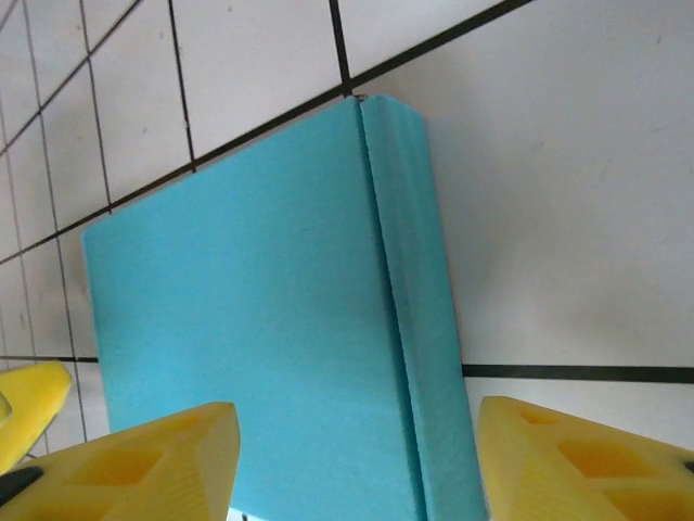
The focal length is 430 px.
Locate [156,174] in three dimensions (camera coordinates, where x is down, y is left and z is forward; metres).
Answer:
(-0.050, 0.105, 0.235)

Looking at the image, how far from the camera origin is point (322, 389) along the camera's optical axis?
0.430ft

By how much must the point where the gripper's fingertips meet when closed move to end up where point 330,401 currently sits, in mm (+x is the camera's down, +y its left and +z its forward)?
(7, 7, 37)

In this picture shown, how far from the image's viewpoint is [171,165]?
22.5cm

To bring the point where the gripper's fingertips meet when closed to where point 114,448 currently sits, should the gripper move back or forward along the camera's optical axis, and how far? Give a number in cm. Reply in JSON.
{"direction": "back", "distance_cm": 2.2}

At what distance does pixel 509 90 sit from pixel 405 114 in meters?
0.029

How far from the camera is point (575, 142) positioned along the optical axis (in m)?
0.107

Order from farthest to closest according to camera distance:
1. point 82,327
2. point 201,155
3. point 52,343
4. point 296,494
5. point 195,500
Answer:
1. point 52,343
2. point 82,327
3. point 201,155
4. point 296,494
5. point 195,500

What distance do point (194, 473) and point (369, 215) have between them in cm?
7.2

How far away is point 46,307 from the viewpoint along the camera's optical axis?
367mm

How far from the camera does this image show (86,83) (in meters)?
0.283

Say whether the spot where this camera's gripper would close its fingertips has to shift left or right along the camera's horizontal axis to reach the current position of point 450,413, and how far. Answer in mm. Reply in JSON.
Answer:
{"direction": "right", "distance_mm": 28}

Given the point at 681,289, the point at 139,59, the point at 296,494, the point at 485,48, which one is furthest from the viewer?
the point at 139,59

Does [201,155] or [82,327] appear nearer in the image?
[201,155]

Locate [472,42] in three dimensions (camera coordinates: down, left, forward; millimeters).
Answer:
(-63, -36, 122)

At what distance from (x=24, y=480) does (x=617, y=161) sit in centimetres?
13.2

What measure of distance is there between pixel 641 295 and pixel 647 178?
2.8 centimetres

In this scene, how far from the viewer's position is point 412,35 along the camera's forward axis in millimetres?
133

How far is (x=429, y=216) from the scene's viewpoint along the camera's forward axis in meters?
0.127

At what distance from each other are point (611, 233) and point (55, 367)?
0.270 meters

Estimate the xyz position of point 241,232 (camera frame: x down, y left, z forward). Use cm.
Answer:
(-1.1, 3.7, 14.9)

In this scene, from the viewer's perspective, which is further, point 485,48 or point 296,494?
point 296,494

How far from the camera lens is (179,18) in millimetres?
210

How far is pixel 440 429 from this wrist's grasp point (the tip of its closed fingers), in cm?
3.7

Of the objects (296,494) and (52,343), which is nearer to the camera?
(296,494)

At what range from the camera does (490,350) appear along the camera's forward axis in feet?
0.412
